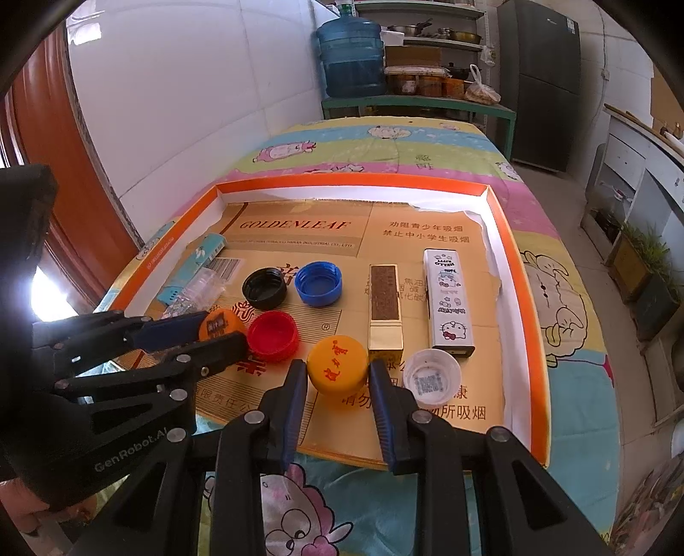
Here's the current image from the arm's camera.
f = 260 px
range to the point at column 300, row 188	0.254 m
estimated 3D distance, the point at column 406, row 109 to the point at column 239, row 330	1.843 m
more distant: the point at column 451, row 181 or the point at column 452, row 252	the point at column 451, row 181
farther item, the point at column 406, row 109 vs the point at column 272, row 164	the point at column 406, row 109
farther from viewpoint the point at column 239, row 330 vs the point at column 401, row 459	the point at column 239, row 330
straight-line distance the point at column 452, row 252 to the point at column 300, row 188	0.168 m
